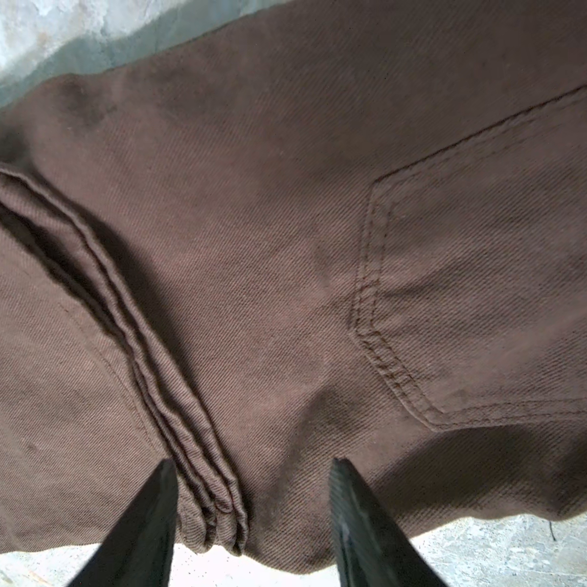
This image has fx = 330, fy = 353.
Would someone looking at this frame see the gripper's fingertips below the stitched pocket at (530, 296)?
Yes.
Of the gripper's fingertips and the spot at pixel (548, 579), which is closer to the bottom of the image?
The spot at pixel (548, 579) is closer to the bottom edge than the gripper's fingertips.
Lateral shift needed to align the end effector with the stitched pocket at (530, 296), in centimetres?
I'd say 10.6 cm to the right.
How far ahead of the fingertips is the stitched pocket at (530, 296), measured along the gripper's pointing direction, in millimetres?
It's 47 mm.
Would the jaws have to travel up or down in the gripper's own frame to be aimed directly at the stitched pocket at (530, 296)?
Go up.
